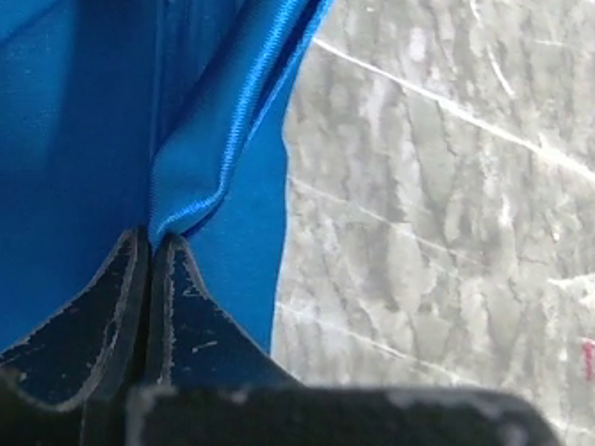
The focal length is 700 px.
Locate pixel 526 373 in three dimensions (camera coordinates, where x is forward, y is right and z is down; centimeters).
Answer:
(25.1, 7.5, 5.0)

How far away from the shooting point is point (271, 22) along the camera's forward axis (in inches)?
5.55

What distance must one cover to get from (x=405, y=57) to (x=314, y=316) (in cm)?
8.1

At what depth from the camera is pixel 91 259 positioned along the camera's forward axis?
0.165 meters

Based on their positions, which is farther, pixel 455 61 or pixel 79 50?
pixel 455 61

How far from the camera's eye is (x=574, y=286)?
0.256 meters

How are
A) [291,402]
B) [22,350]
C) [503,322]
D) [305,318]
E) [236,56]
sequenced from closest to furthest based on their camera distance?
1. [291,402]
2. [22,350]
3. [236,56]
4. [305,318]
5. [503,322]

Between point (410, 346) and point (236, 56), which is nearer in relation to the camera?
point (236, 56)

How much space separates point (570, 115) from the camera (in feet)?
0.803

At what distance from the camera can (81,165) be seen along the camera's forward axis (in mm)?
163

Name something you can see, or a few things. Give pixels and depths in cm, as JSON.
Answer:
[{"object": "napkin", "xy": [29, 166], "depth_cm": 15.7}]

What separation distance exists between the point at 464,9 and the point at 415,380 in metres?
0.116

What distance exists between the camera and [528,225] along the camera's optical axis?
0.243 meters

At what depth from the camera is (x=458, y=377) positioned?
9.38 inches

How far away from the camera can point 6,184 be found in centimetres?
15.5

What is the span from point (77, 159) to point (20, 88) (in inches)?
0.85

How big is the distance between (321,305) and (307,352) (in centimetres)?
1.4

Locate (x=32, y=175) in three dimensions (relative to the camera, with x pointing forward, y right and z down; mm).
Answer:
(158, -62, -11)
